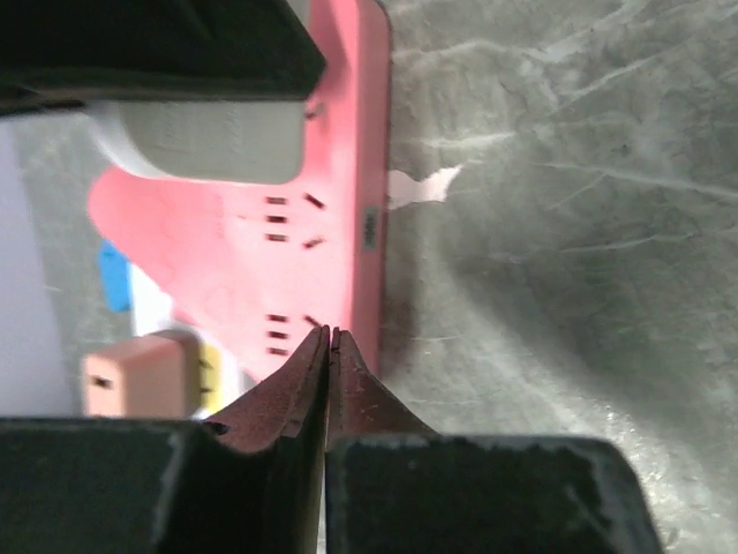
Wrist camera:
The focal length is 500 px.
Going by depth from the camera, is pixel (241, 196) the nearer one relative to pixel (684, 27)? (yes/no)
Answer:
No
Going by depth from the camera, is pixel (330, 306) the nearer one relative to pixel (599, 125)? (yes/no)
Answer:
No
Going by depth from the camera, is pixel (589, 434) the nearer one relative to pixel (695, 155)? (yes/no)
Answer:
No
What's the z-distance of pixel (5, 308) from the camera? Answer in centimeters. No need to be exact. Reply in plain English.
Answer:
57 cm or so.
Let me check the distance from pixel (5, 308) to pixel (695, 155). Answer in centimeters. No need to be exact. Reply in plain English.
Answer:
That's roughly 68 cm.
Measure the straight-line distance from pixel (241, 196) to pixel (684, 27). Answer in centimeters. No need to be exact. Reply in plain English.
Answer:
About 13 cm, straight-line.
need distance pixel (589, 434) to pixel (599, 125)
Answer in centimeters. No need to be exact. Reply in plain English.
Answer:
Just about 9 cm.
